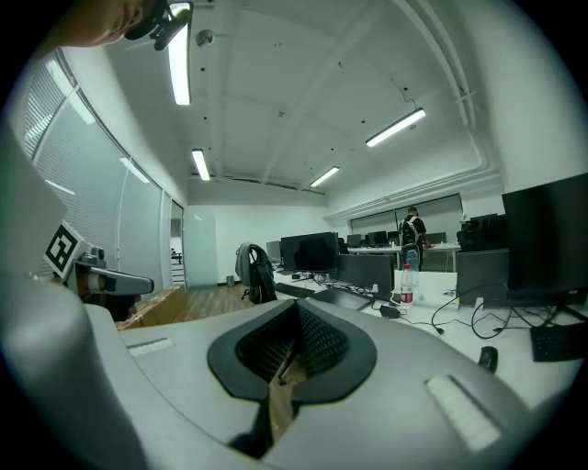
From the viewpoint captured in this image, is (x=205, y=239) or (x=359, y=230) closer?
(x=205, y=239)

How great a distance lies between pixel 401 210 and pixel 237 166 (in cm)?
496.4

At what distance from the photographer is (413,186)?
2328 mm

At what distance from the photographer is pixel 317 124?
240.7cm

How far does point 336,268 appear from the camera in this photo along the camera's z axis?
3.662 feet

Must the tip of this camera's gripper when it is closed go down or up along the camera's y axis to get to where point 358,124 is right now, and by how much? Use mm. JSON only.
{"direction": "up", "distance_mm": 2313}

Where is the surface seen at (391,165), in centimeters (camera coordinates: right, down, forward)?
(257.4, -178.1, 305.2)

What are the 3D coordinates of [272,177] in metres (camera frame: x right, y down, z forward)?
(-0.821, -1.919, 4.633)

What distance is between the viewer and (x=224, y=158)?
3318 mm

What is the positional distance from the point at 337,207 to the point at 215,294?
4.987 meters

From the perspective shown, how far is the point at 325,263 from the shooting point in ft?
3.861

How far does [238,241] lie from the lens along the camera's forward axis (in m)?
4.084

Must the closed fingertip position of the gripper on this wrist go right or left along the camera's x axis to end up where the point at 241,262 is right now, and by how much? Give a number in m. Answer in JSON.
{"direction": "left", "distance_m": 0.401}

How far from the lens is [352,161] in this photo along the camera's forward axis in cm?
360.9

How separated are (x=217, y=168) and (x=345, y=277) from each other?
4.231 m

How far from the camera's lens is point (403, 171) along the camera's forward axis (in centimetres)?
279.6

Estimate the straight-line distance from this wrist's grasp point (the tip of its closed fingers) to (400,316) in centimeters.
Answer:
70.5

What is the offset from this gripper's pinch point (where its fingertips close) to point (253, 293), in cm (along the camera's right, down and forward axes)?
(-58.2, 79.5, 166.3)

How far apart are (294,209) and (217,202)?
8.779ft

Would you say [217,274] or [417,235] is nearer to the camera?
[417,235]

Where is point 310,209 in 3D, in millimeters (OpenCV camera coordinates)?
(606, -886, 5406)

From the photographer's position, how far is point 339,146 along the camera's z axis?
3.065 metres

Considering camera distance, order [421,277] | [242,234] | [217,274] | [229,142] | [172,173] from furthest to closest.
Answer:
[242,234], [217,274], [229,142], [172,173], [421,277]

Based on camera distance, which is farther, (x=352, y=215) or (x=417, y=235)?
(x=352, y=215)

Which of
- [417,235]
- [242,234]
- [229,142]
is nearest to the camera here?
[417,235]

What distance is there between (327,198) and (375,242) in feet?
8.995

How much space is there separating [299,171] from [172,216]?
152.68 inches
